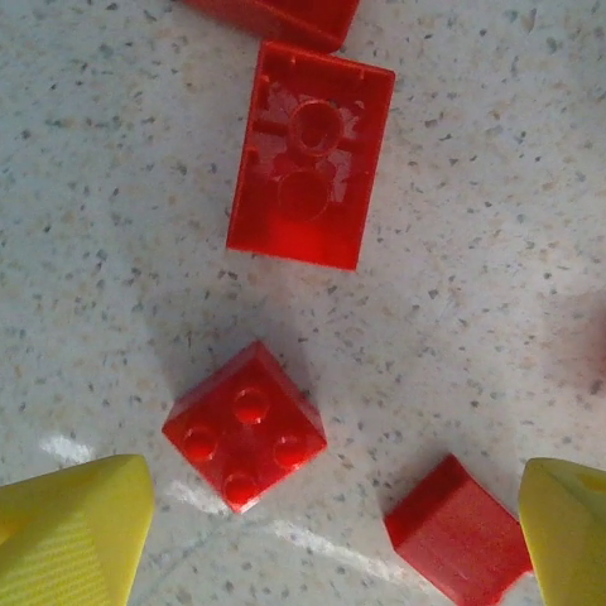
1. To tow the small red block near (457, 530) toward the nearer side edge of the picture, do you pull it right?
yes
2. If the small red block near (457, 530) and the hollow-side-up red brick near (309, 154) swapped places, which one would move rightward in the picture, the small red block near (457, 530) or the hollow-side-up red brick near (309, 154)?
the hollow-side-up red brick
3. If you spun the picture half a turn, which of the hollow-side-up red brick near (309, 154) or the four-stud red brick near (244, 423) would sit lower in the frame?
the hollow-side-up red brick
